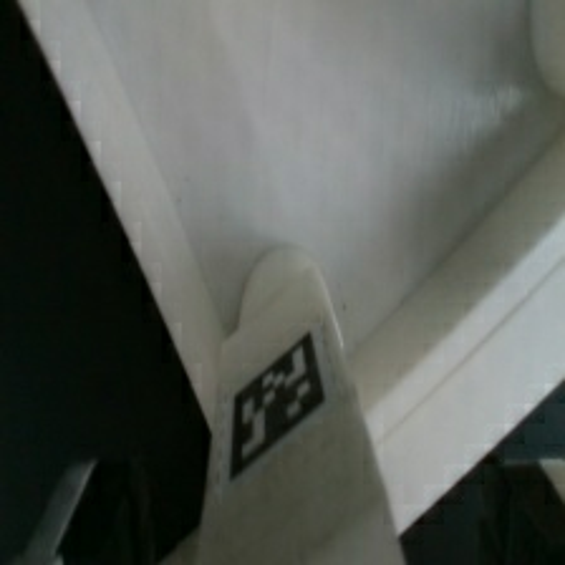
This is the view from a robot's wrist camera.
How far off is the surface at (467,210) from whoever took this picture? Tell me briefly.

Roughly 14.1 centimetres from the viewpoint.

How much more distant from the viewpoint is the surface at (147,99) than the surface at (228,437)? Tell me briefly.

4.3 centimetres farther.

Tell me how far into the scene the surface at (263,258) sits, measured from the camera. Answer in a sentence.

That's 13.7 centimetres.

